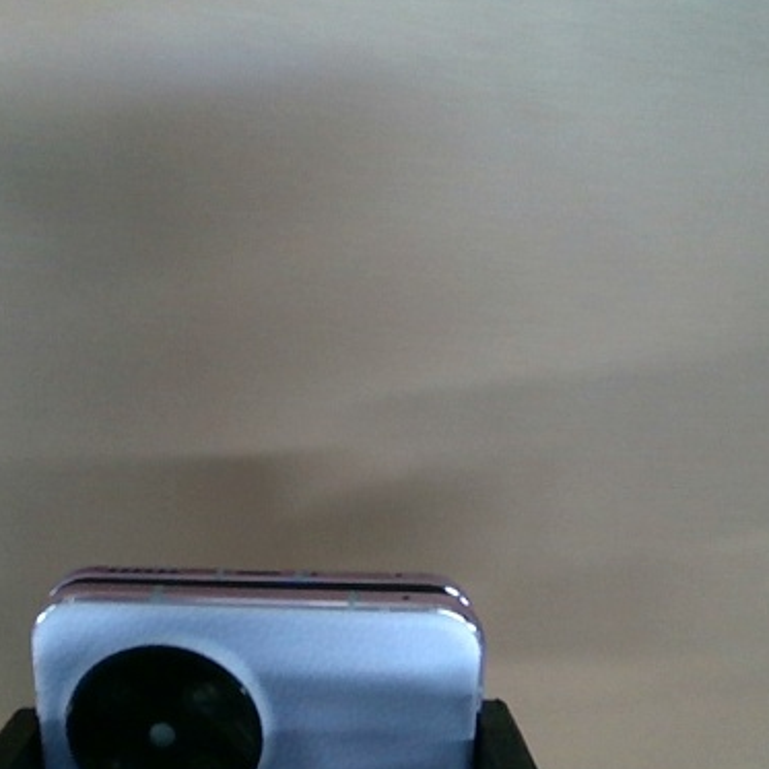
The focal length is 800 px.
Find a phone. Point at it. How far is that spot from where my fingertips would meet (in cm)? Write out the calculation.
Where the fingertips would meet: at (261, 726), depth ≈ 16.4 cm
Phone: at (256, 730), depth ≈ 12.7 cm
Ahead = object depth − fingertip depth = 12.7 − 16.4 = -3.7 cm
Right of the fingertips ≈ 0.2 cm
Down from the fingertips ≈ -1.3 cm
Distance = √(ahead² + right² + down²) = √((-3.7)² + 0.2² + (-1.3)²) = 3.9 cm
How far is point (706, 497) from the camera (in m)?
0.215
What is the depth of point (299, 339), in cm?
19.8
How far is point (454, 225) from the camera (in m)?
0.186
